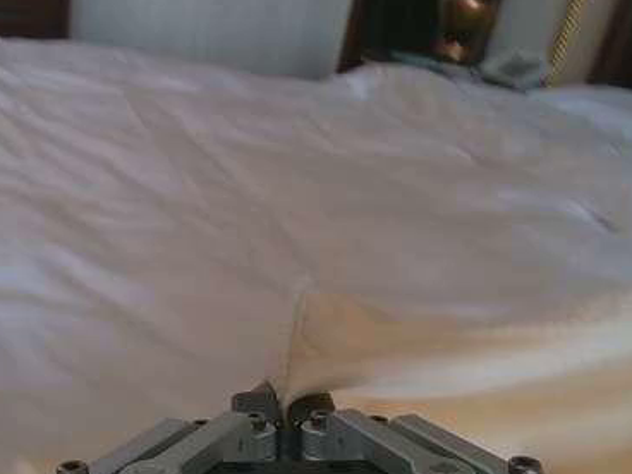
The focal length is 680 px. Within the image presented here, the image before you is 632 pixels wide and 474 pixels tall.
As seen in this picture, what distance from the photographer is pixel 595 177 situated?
1.12 meters

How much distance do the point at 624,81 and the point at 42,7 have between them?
7.195ft

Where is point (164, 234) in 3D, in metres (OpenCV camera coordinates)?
(-0.150, -0.003, 0.655)

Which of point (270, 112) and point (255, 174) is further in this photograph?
point (270, 112)

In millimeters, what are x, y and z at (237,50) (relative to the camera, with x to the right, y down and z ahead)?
(-425, -1003, 3635)

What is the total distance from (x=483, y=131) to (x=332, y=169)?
461 mm

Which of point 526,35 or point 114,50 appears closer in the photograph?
point 114,50

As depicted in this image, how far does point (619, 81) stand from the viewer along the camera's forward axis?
2255mm

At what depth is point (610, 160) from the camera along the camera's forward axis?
117.0cm

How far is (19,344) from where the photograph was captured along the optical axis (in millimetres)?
450

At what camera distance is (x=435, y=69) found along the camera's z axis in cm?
244.1

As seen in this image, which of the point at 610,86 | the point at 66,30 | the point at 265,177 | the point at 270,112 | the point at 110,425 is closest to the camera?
the point at 110,425

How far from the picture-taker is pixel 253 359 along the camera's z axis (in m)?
0.52

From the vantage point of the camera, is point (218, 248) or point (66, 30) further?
point (66, 30)

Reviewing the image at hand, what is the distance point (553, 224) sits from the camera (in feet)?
3.12

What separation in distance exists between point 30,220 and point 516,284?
0.51 meters

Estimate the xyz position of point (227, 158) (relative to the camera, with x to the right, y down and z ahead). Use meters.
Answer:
(-0.125, -0.110, 0.946)

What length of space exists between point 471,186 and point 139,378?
27.69 inches

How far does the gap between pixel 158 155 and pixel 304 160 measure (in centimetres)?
23.6

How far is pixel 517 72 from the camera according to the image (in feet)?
7.89

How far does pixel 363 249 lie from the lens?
29.48 inches

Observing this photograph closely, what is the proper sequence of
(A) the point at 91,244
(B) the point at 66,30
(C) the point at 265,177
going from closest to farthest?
(A) the point at 91,244, (C) the point at 265,177, (B) the point at 66,30

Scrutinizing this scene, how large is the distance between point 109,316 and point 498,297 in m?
0.40
